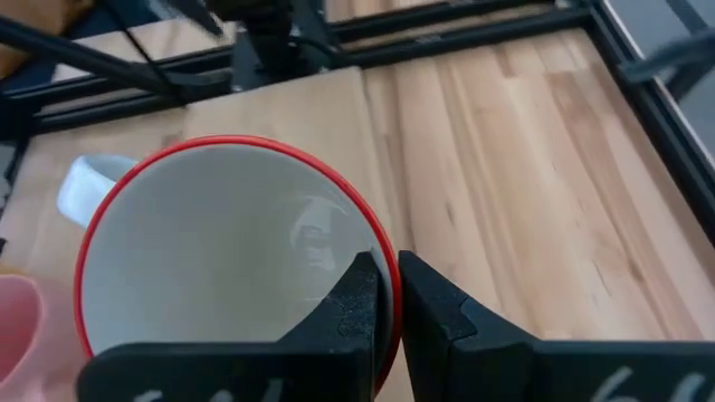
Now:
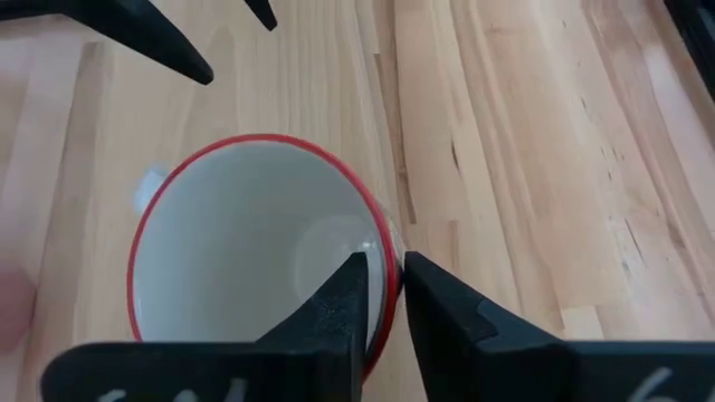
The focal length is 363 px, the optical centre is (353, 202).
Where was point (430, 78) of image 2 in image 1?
[429, 152]
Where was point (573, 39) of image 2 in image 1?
[543, 116]
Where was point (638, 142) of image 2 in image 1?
[600, 195]
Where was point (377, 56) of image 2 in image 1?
[386, 137]
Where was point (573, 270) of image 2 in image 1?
[550, 302]
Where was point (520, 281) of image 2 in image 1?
[506, 312]
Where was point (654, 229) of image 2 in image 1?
[617, 266]
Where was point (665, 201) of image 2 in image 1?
[625, 243]
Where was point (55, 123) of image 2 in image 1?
hidden
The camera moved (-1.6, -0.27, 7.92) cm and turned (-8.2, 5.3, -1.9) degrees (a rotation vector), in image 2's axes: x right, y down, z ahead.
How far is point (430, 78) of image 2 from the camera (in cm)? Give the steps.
Same point in image 1: (429, 152)
Lens distortion: small
Corrected for the turn = (429, 152) rotated by (8.2, -5.3, 1.9) degrees = (399, 101)
Shift in x = 399 - 430 = -31 px
Pixels from centre = 399 - 353 = 46 px
Depth = (focal length × move right - pixels from centre × move ahead) / shift = (363 × (-1.6) - 46 × 7.92) / (-31) = (-580.8 - 364.32) / (-31) = -945.12 / (-31) = 30.5 cm
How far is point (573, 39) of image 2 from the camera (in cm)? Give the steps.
Same point in image 1: (543, 116)
Lens distortion: small
Corrected for the turn = (543, 116) rotated by (8.2, -5.3, 1.9) degrees = (513, 70)
Shift in x = 513 - 573 = -60 px
Pixels from centre = 513 - 353 = 160 px
Depth = (focal length × move right - pixels from centre × move ahead) / shift = (363 × (-1.6) - 160 × 7.92) / (-60) = (-580.8 - 1267.2) / (-60) = -1848 / (-60) = 30.8 cm
